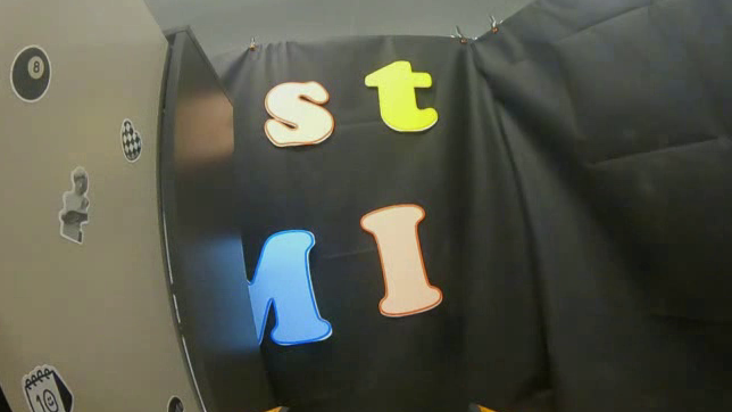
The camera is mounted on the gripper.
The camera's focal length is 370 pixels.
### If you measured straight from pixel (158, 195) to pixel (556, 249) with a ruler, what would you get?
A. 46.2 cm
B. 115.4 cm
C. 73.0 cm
C.

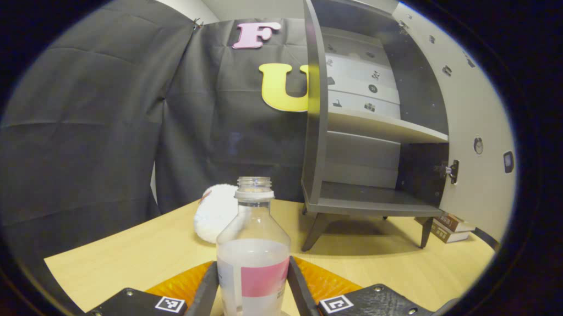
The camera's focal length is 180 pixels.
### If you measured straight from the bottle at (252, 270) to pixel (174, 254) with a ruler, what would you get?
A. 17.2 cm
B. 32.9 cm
B.

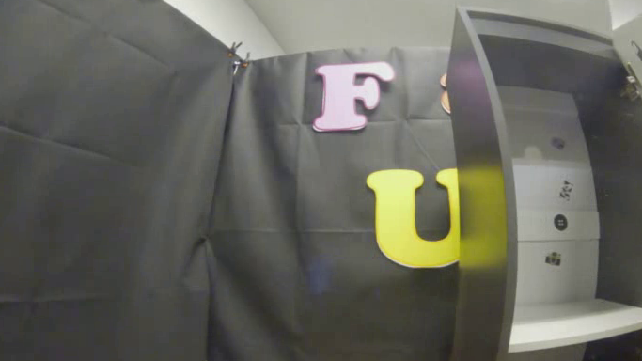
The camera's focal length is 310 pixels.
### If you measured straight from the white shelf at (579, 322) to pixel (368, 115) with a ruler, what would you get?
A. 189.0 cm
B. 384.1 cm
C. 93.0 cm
C.

